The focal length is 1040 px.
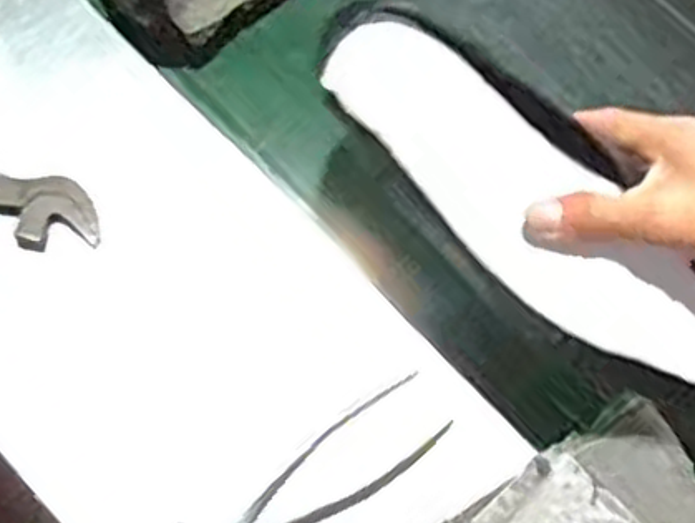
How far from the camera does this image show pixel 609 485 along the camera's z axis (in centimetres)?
54.9

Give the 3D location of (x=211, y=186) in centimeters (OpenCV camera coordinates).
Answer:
(-8.4, -4.6, 64.1)

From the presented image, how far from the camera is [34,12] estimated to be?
2.205 feet

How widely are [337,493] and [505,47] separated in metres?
0.335

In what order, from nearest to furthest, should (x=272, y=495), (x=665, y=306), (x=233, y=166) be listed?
1. (x=665, y=306)
2. (x=272, y=495)
3. (x=233, y=166)

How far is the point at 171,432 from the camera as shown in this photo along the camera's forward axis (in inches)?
22.96

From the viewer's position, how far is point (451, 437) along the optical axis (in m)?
0.586

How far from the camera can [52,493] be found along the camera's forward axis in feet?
1.839

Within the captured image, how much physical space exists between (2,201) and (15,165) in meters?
0.025

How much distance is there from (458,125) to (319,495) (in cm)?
21.7

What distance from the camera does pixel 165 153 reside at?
641mm

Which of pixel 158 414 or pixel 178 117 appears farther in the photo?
pixel 178 117

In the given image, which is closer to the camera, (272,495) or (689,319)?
(689,319)

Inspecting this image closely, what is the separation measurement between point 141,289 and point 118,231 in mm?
39

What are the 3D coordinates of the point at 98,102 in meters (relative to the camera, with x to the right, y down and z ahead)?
(-0.155, -0.099, 0.651)

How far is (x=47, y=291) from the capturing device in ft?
1.998

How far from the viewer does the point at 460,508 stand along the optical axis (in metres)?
0.574

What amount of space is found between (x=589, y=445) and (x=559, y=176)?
14.5 centimetres

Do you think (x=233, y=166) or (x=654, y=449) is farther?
(x=233, y=166)

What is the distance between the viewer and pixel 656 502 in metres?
0.554

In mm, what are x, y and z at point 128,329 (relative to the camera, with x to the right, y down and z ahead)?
(-128, 40, 606)

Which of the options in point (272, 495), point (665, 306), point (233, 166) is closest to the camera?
point (665, 306)

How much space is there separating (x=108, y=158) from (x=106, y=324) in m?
0.104
